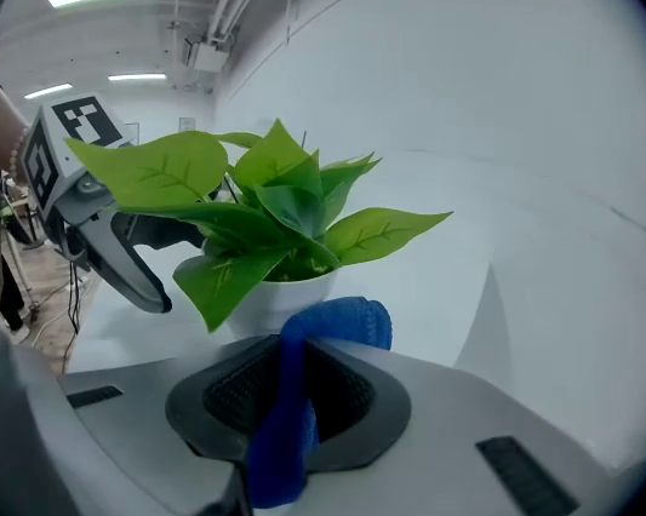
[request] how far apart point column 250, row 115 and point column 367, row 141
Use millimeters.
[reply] 1886
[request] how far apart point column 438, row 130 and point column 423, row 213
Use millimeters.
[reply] 329
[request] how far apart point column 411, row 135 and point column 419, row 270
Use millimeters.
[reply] 556
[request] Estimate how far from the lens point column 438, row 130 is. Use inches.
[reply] 21.8
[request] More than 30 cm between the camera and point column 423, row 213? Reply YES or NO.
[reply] YES
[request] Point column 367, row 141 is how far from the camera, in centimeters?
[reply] 79.6
